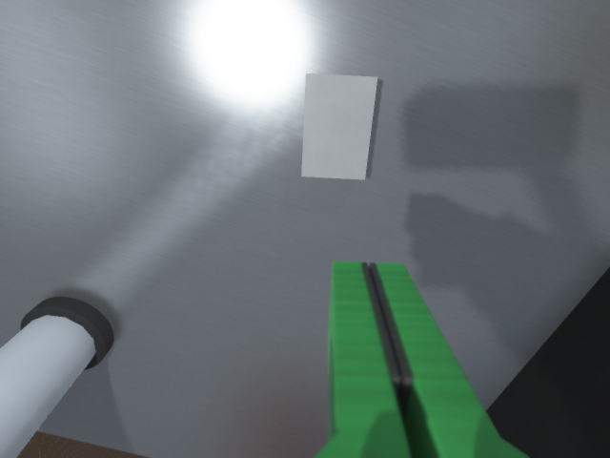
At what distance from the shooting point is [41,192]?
311 millimetres

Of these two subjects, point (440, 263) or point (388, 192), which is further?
point (440, 263)

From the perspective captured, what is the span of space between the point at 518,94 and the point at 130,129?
12.44 inches

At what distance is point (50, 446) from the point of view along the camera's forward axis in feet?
6.25

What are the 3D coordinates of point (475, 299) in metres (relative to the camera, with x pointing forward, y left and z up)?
(0.345, -0.175, -0.072)

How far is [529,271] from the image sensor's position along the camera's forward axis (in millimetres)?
330

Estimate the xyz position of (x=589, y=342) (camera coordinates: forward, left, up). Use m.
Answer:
(0.531, -0.449, -0.178)

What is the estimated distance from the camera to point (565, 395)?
0.54 metres

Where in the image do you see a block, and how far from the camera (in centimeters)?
[337,125], 25.2 centimeters

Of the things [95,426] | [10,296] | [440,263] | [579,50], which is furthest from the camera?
[95,426]

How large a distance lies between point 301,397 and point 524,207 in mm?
323

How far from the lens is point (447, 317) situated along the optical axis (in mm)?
356

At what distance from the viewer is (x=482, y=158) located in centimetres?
28.5

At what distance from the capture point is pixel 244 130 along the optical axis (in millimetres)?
281

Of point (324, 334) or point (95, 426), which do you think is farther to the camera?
point (95, 426)

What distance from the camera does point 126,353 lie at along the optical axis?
0.39 meters

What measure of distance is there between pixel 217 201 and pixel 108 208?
4.12 inches

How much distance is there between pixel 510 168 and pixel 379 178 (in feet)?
0.36
